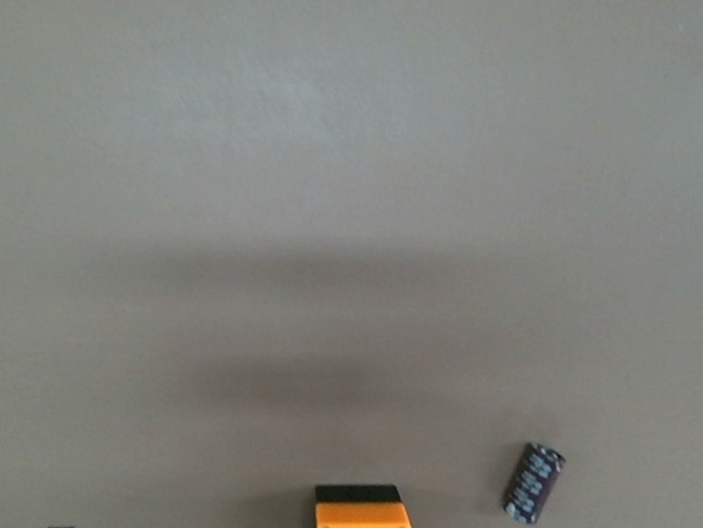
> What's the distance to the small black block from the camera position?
Roughly 506mm.
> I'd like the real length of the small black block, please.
I'd say 67mm.
